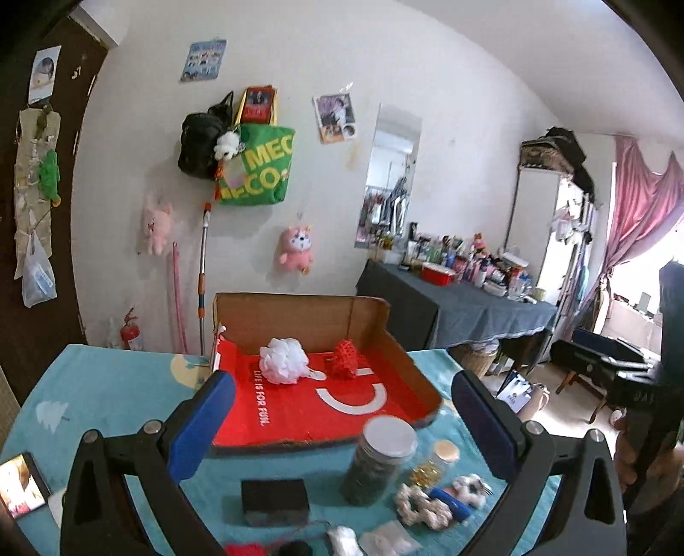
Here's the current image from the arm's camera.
[request] will need to grip the small plush near x=295, y=242, how wide is it
Round it. Write numbers in words.
[reply] fourteen centimetres
[request] how big is the small plush near x=295, y=242 lengthwise
Round it. Write numbers in words.
[reply] twenty-one centimetres
[request] the cardboard box vs the small plush near x=295, y=242, which is further away
[reply] the small plush
[request] How much is the distance from the cardboard box near x=269, y=414 to the small plush near x=295, y=242? Round it. Write numbers in words.
[reply] one hundred one centimetres
